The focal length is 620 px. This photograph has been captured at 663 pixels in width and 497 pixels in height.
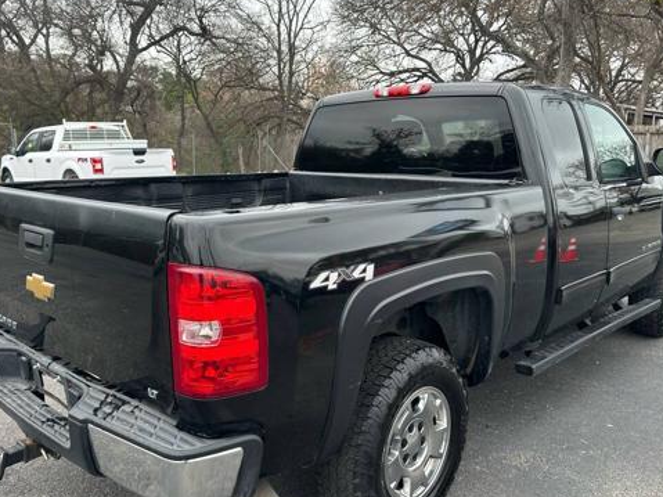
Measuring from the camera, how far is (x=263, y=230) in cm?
200

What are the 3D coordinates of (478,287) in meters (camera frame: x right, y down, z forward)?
(0.66, 0.17, 2.83)

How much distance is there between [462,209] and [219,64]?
25.3 m

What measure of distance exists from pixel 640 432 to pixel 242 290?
9.38 ft

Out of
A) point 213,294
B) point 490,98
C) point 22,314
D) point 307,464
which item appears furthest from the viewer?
point 490,98

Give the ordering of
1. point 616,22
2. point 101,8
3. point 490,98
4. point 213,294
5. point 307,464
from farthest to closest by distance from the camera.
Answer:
point 101,8
point 616,22
point 490,98
point 307,464
point 213,294

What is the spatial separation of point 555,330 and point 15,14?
27.4m

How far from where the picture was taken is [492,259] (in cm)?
290

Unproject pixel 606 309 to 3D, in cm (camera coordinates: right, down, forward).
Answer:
(206, 46, 477)

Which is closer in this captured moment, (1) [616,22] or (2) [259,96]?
(1) [616,22]

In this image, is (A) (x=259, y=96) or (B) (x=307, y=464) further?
(A) (x=259, y=96)

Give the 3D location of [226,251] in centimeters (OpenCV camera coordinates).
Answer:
(-32, 1, 190)

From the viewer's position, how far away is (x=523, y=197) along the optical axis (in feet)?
10.6

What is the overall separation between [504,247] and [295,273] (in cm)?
135

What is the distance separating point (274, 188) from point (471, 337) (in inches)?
79.1

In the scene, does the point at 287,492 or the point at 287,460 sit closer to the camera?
the point at 287,460

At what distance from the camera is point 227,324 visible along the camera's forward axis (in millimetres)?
1905

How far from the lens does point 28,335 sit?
8.70 ft

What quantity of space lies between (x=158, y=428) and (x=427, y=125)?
247 centimetres

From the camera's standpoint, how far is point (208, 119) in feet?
91.2

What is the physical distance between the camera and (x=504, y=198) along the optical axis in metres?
3.08

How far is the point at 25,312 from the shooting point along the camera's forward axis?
262 cm

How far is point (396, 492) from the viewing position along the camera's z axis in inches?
101
